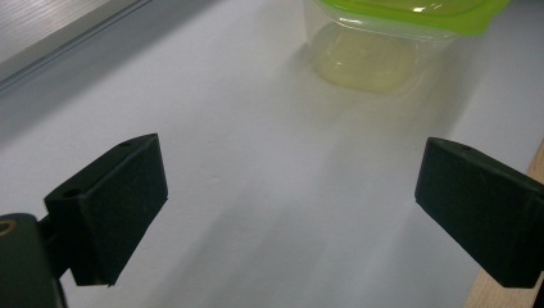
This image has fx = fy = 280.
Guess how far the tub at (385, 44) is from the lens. 195 mm.
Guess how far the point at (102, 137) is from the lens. 157 mm.
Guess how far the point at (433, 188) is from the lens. 86 mm.
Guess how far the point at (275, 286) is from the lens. 121 mm.
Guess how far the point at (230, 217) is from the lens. 136 mm.
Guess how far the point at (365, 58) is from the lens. 188 mm.
